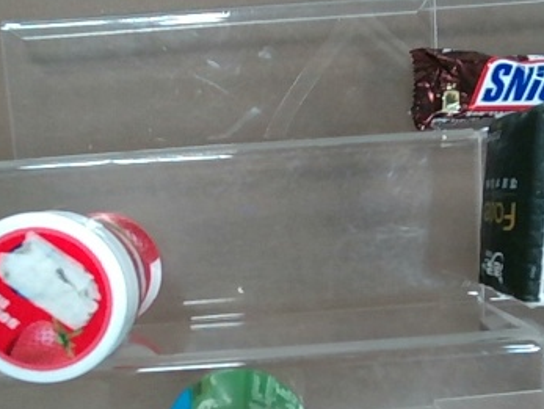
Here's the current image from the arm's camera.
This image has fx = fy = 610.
The surface at <369, 328> is further than the surface at <488, 364> by how much?
Options: 19.5 centimetres | 9.8 centimetres | 4.9 centimetres | 39.0 centimetres
=> 9.8 centimetres
The surface at <502, 253> is further than the surface at <275, 383> by how much?
Options: 2.1 centimetres | 1.0 centimetres | 4.2 centimetres
=> 4.2 centimetres
The surface at <337, 279> is further than the surface at <65, 264> by how much?
Options: 20.8 centimetres | 13.5 centimetres
=> 13.5 centimetres
Would you say the surface at <502, 378> sits under 50 centimetres away from the camera?
Options: Yes | No
=> Yes
